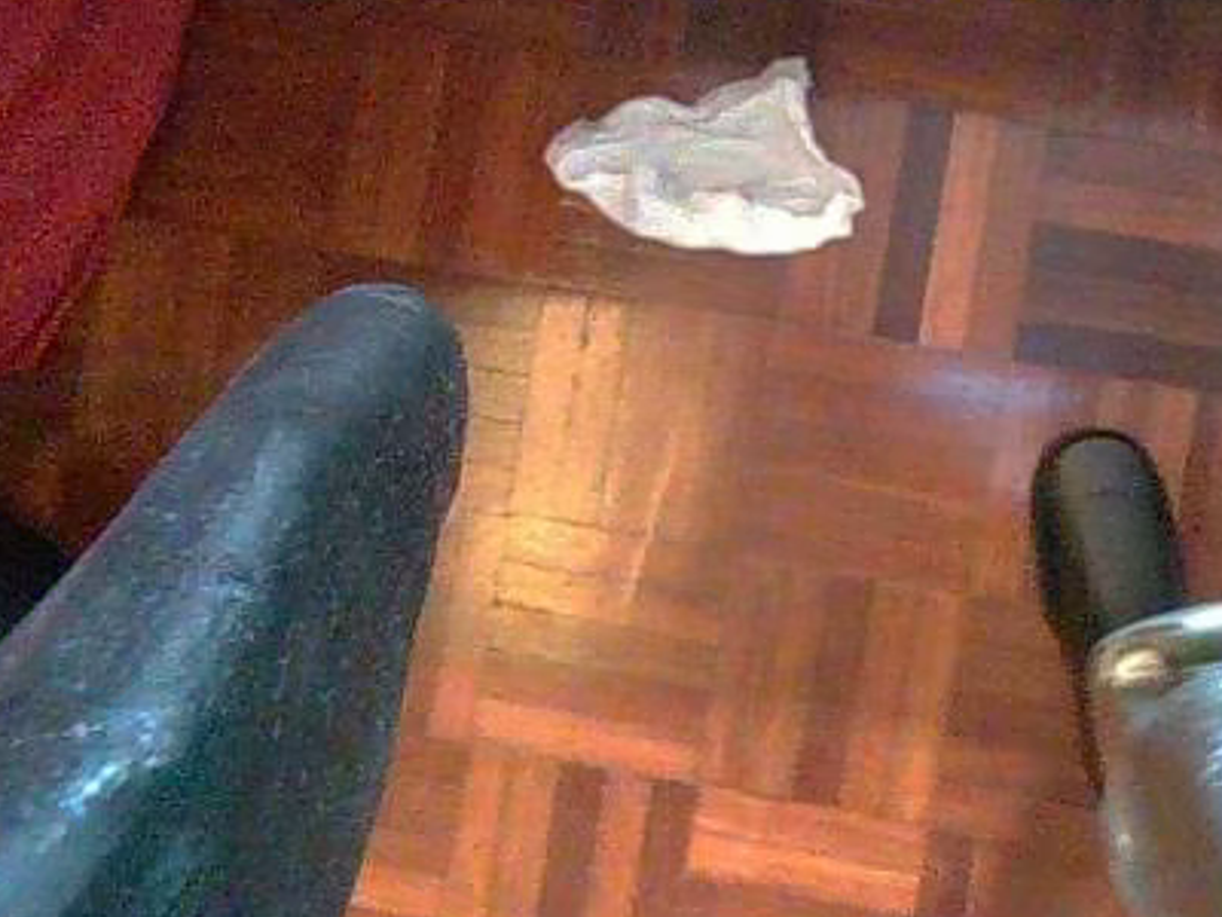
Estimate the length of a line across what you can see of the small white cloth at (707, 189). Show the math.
True span ≈ 8.2 cm
Opposite edges: (685, 105), (724, 249)
Span in the image = √((724 − 685)² + (249 − 105)²) = 149 px
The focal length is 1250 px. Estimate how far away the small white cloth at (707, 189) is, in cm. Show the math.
Depth = focal length × true span / span in the image = 1250 × 8.2 / 149 = 68.8 cm
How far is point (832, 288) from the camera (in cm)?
68.1
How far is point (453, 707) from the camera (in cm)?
69.9
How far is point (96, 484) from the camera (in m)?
0.71
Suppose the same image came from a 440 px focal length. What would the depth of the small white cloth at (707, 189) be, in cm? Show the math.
Depth = focal length × true span / span in the image = 440 × 8.2 / 149 = 24.2 cm
